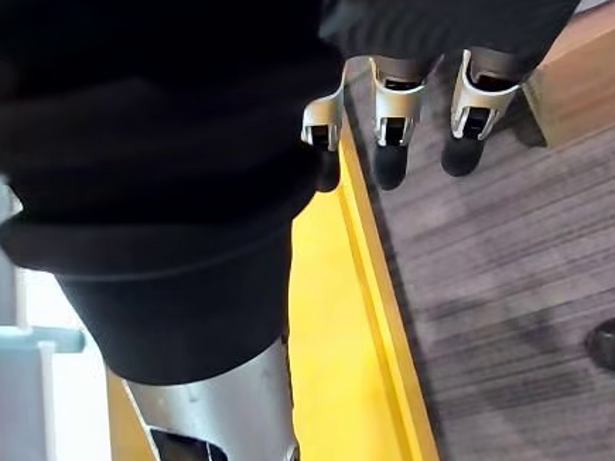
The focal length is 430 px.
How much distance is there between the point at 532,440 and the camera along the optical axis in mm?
494

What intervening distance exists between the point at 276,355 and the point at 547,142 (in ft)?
1.942

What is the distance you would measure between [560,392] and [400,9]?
566mm

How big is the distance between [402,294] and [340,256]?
0.209 m

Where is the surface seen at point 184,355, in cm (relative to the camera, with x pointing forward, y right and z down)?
(6.4, -1.9, 1.9)

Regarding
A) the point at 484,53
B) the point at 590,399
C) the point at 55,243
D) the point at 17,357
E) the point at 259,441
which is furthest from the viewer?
the point at 17,357

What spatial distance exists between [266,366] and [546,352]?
55.0 cm

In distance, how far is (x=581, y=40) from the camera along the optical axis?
399 millimetres

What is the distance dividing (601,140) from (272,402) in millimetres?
612

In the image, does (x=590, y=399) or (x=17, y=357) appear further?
(x=17, y=357)

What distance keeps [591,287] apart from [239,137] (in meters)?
0.575

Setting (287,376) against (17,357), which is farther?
(17,357)

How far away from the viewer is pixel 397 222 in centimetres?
66.5

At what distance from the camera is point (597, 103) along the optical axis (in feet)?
1.601

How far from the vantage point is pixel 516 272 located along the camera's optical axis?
55.2 centimetres

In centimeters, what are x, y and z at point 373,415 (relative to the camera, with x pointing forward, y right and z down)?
(40.3, 6.7, 18.3)

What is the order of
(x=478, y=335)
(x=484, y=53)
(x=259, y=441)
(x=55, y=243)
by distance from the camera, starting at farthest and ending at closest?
1. (x=478, y=335)
2. (x=484, y=53)
3. (x=259, y=441)
4. (x=55, y=243)

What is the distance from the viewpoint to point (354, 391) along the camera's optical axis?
418 millimetres

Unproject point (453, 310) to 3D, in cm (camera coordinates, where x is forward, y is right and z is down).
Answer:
(58.6, 20.7, 11.3)

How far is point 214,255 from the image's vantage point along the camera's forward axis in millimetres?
59

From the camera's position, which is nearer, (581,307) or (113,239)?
(113,239)

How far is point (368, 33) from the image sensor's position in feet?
0.238

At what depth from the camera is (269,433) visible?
7.6 cm
